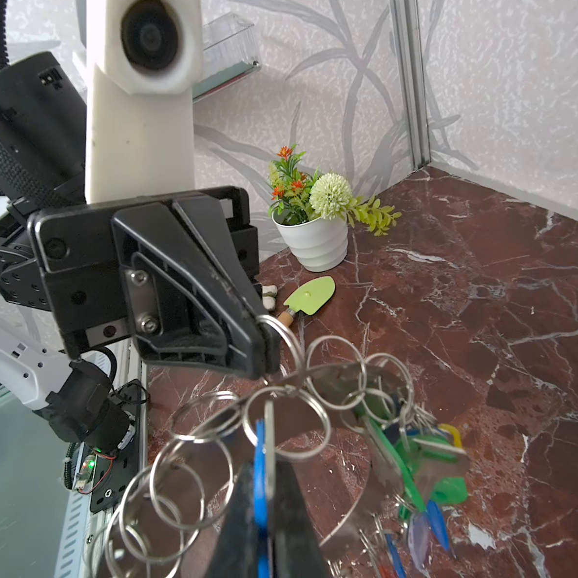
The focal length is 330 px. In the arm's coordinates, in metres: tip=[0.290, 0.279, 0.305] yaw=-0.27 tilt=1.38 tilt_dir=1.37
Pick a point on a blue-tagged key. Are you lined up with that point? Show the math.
Blue-tagged key: pixel (259, 442)
Where the gripper would land, going straight down: (258, 476)
Offset right in the image ≈ 0.007 m
Offset up in the image ≈ 0.001 m
Image right, in the arm's axes = (cos(yaw), sin(yaw)) = (cos(-0.27), sin(-0.27)) = (0.964, -0.267)
Image up, in the arm's axes = (-sin(yaw), cos(yaw)) = (0.267, 0.964)
Move = offset right · image right + offset up · image up = 0.007 · (0.964, -0.267) + 0.001 · (0.267, 0.964) = (0.007, -0.001) m
Target = tip + move = (0.290, 0.279) + (0.007, -0.001) = (0.297, 0.278) m
Length of the move = √(0.007² + (-0.001)²) = 0.007 m
Lined up (within 0.02 m)? 0.007 < 0.02, so yes
